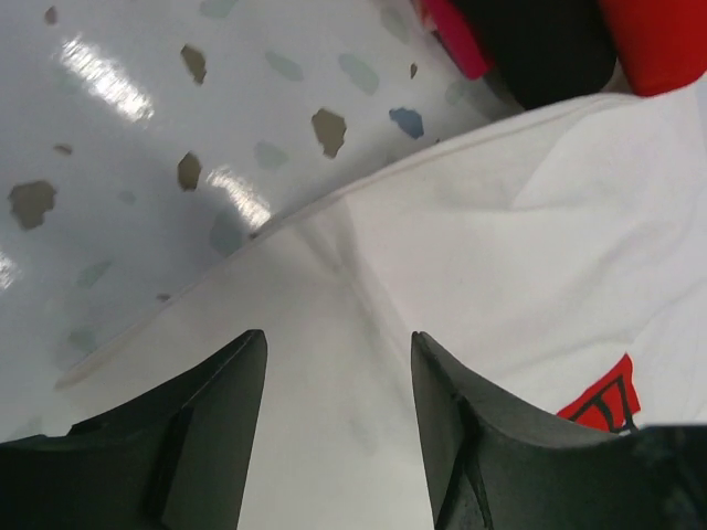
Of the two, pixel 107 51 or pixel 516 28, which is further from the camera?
pixel 516 28

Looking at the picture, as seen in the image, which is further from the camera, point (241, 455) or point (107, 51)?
point (107, 51)

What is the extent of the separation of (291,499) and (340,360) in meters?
0.07

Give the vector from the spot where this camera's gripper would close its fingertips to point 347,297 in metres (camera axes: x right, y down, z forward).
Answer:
(0.002, -0.011, 0.052)

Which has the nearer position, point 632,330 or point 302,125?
point 302,125

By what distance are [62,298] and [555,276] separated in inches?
9.83

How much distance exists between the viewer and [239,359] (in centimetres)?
11.3

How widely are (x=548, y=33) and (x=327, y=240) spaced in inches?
4.66

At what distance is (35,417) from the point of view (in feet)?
0.51

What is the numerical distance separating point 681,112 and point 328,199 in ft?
0.83

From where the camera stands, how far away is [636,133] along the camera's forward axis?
26.5cm

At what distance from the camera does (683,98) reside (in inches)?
10.92

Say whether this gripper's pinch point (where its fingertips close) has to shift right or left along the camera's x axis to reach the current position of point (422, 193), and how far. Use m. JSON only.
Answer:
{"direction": "right", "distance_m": 0.038}

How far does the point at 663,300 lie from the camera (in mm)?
321

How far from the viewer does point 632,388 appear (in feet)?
1.07

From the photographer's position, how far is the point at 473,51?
181 millimetres

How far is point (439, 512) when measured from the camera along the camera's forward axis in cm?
9.9

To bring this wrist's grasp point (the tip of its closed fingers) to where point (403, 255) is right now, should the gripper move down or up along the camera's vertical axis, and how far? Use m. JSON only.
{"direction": "up", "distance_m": 0.031}

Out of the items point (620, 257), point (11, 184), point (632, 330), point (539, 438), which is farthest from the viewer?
point (632, 330)

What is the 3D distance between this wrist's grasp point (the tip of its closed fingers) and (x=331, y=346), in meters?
0.06

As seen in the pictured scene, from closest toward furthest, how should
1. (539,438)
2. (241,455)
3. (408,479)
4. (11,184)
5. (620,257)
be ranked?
(539,438)
(241,455)
(11,184)
(408,479)
(620,257)

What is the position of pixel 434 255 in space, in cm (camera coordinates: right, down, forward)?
(3.7, -0.7, 21.7)

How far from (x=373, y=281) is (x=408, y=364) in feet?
0.17

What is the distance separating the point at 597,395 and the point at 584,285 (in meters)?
0.09

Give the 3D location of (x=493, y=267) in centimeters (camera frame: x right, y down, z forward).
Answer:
(7.3, 0.0, 23.6)

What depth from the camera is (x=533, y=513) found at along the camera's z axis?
2.18 inches

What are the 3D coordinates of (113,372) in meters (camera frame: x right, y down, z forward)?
(-0.095, 0.040, 0.163)
